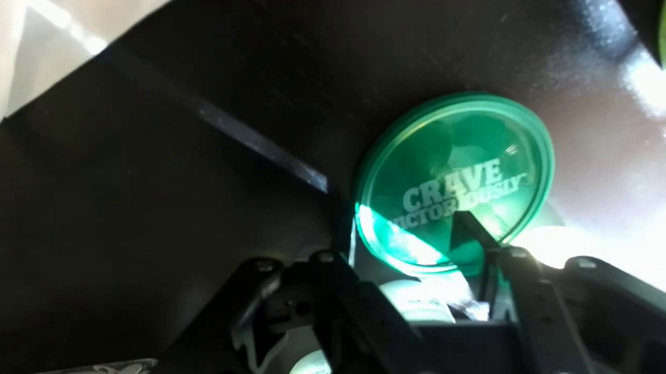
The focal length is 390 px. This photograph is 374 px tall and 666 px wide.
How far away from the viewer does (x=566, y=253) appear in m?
0.206

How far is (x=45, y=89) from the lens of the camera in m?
0.114

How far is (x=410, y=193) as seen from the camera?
162 millimetres

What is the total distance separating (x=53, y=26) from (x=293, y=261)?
0.382 feet

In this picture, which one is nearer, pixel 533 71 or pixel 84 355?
pixel 533 71

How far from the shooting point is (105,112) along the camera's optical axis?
0.126 meters

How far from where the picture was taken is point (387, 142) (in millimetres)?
147

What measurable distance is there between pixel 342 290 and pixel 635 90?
0.154 meters

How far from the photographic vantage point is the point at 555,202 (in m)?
0.186

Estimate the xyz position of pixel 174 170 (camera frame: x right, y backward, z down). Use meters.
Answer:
(-0.057, -0.141, -0.006)

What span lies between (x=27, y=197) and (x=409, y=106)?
0.138 meters

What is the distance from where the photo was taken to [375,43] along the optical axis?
0.433 feet

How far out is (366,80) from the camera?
13.8 cm

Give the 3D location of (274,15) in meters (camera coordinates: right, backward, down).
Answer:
(-0.018, -0.121, -0.053)

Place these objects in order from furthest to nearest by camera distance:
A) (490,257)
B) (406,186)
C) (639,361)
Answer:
(406,186), (490,257), (639,361)

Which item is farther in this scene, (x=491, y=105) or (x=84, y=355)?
(x=84, y=355)

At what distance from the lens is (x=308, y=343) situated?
20.2cm

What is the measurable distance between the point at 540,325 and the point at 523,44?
0.340ft

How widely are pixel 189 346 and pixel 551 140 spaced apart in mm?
160

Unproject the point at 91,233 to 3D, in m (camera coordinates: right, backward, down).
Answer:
(-0.090, -0.147, 0.017)

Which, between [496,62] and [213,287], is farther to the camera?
[213,287]

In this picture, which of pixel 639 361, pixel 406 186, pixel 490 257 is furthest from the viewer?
pixel 406 186

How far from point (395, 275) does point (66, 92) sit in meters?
0.150
